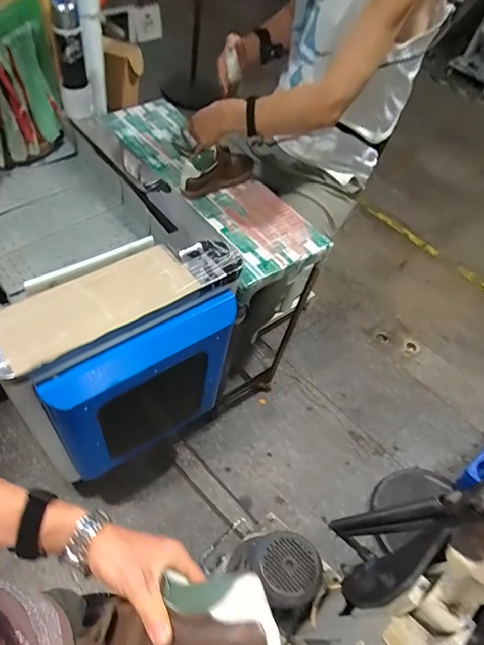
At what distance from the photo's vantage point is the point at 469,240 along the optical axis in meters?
2.39

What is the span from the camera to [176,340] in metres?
0.88

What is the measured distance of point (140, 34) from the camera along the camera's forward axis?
6.986 ft

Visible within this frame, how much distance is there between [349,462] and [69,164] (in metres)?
1.29

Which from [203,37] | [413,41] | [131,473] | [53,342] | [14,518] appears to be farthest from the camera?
[203,37]

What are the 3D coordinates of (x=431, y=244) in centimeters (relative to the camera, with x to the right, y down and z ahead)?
(94.6, -32.8, 240.3)

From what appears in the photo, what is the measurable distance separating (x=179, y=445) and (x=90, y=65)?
3.732 feet

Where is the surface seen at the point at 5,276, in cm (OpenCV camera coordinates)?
(-53.1, -8.8, 88.8)

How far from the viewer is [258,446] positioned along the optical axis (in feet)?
4.80

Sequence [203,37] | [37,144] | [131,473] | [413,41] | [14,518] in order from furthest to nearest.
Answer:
[203,37] → [131,473] → [413,41] → [37,144] → [14,518]

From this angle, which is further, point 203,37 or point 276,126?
point 203,37

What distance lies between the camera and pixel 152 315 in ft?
2.76

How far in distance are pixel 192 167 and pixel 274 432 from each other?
916mm

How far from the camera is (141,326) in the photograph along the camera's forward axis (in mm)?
838

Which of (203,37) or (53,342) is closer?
(53,342)

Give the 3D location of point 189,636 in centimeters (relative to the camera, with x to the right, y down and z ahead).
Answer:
(-4.1, 25.2, 26.7)

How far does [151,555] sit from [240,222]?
99.5 centimetres

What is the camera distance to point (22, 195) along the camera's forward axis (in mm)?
1036

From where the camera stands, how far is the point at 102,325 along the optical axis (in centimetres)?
77.7

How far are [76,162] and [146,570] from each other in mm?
1069

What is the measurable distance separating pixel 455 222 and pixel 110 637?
2.48 meters

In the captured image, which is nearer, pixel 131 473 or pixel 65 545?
pixel 65 545

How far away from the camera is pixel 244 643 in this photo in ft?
0.83
